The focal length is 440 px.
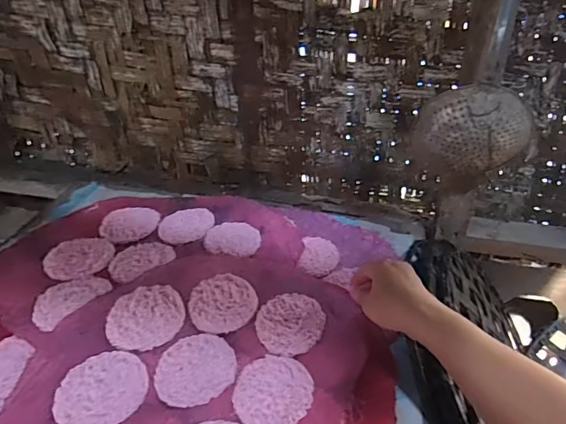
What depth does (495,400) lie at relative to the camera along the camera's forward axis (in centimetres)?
32.8

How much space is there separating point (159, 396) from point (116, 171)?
2.204ft

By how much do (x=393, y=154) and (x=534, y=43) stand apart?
333 mm

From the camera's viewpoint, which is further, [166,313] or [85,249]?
[85,249]

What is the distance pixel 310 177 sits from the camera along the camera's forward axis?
0.950m

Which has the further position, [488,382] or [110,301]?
[110,301]

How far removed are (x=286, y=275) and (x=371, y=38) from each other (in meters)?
0.426

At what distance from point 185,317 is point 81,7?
614mm

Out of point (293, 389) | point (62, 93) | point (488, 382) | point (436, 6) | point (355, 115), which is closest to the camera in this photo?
point (488, 382)

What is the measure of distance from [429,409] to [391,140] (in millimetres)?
527

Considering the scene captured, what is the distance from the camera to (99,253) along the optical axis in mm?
666

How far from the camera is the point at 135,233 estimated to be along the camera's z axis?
70.1 cm

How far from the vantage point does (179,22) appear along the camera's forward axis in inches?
31.57

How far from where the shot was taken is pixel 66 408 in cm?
48.4

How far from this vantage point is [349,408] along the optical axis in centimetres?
46.5

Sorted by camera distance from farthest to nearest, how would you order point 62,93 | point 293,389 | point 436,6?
point 62,93, point 436,6, point 293,389

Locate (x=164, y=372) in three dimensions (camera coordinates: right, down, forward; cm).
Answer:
(-11.5, 16.2, 51.0)

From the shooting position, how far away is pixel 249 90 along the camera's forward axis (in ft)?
2.800

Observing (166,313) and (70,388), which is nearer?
(70,388)

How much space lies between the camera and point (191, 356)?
522 mm

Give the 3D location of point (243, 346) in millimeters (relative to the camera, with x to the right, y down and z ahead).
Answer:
(-37, 147, 527)

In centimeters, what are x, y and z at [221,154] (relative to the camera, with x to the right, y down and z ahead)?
(-11.9, -12.7, 96.2)

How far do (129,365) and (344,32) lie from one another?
0.573 metres
